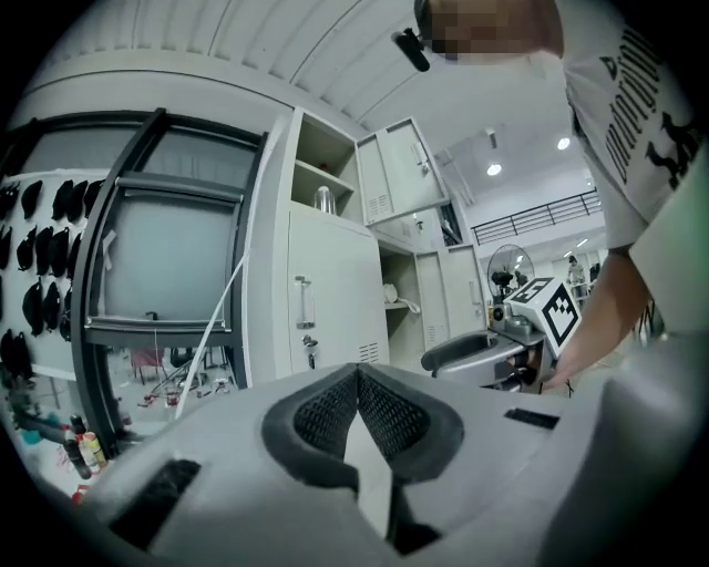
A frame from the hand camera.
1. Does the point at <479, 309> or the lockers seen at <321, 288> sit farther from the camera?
the point at <479, 309>
